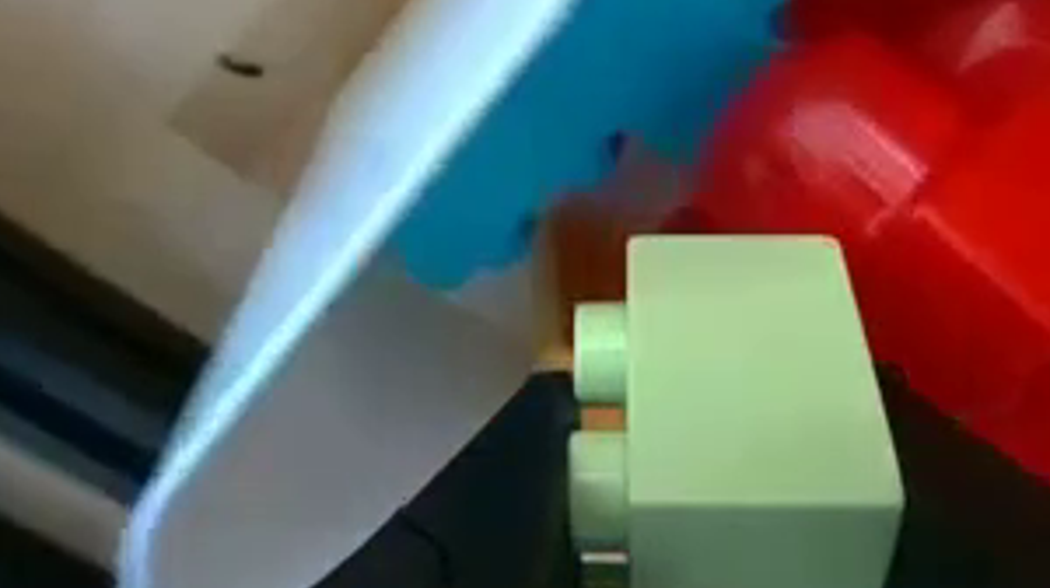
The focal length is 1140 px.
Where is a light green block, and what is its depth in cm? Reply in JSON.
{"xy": [764, 470], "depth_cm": 8.0}
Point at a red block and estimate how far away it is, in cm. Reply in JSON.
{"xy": [988, 218], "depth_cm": 10.5}
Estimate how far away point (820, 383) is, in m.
0.086
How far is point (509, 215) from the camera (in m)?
0.134
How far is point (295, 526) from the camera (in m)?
0.139
